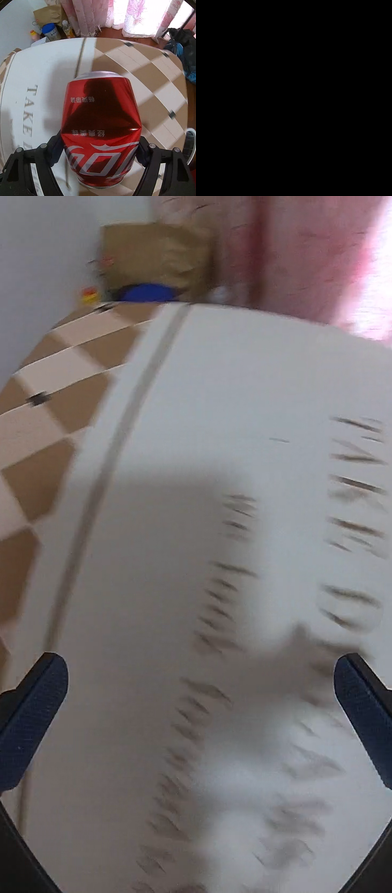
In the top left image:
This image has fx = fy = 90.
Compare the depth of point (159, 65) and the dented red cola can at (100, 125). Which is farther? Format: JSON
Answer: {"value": "point (159, 65)"}
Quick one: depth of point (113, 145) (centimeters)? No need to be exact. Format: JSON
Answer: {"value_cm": 7}
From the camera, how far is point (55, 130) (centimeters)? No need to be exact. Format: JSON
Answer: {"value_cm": 12}
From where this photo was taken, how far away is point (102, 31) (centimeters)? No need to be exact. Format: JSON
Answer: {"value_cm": 67}
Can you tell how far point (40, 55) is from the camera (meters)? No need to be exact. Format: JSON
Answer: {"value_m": 0.15}
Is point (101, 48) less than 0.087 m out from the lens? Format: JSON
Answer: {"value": false}
